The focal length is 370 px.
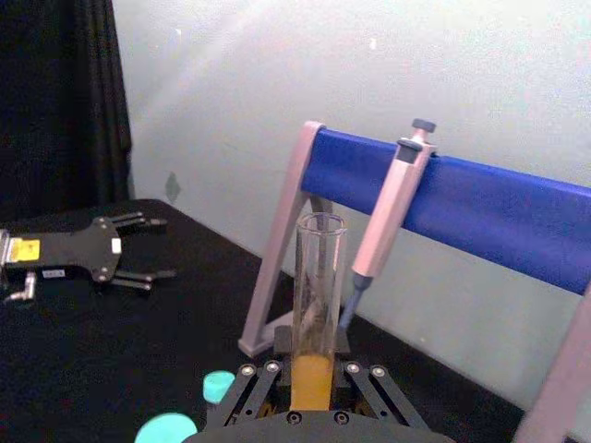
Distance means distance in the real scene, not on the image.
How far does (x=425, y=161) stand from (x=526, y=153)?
0.132 m

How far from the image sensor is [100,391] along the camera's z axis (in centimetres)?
36.9

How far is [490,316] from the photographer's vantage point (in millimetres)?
407

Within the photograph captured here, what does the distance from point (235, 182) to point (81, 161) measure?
1.604 ft

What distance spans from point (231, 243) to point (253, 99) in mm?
274

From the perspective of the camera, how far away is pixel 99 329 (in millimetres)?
451

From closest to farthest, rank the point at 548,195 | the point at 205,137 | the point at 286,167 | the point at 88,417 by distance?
1. the point at 548,195
2. the point at 88,417
3. the point at 286,167
4. the point at 205,137

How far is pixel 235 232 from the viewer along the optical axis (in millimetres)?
710

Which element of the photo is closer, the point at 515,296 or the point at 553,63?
the point at 553,63

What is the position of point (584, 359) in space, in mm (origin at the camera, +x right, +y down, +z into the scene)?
(185, 88, 230)

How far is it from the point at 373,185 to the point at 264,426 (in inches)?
10.53

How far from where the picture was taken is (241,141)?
0.638 metres

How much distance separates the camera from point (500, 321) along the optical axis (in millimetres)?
401

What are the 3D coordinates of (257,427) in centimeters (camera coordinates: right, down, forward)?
(-1.0, 5.5, 9.6)

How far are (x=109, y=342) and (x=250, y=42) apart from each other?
47.0 centimetres

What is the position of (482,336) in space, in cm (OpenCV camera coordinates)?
(21.9, 13.3, 41.8)

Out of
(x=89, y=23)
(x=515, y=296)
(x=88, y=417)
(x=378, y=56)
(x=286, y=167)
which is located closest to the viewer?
(x=88, y=417)

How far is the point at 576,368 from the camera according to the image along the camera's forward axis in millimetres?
232

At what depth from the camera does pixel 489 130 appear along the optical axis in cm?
36.3

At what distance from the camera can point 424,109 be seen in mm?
404

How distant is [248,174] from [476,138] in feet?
1.249

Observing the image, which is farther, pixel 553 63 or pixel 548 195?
pixel 553 63

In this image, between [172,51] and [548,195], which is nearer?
[548,195]
